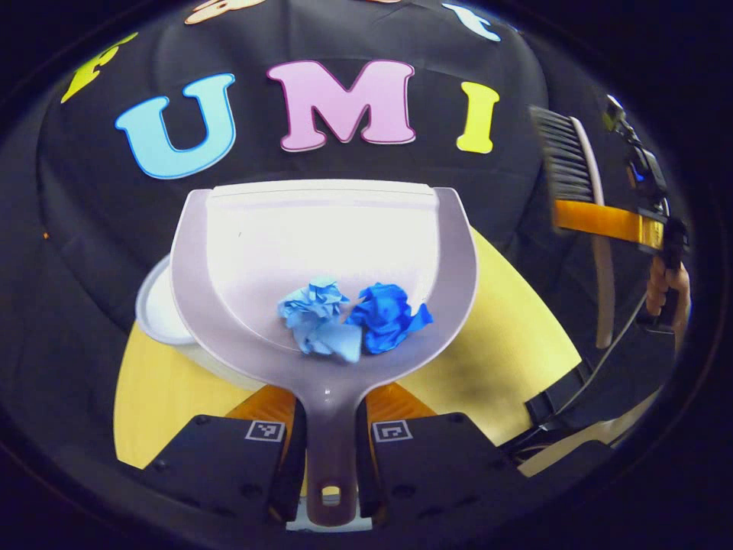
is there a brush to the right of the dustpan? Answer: Yes, there's a brush on the right side.
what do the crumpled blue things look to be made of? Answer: paper
which is nearer, the yellow table at pixel 512,336 or the grey dustpan at pixel 329,229 Answer: the grey dustpan
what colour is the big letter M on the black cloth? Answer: pink / light purple
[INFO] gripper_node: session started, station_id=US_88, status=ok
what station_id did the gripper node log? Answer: US_88
Please estimate how far the grey dustpan at pixel 329,229 lies from pixel 443,166. No need to be exact. Answer: 68cm
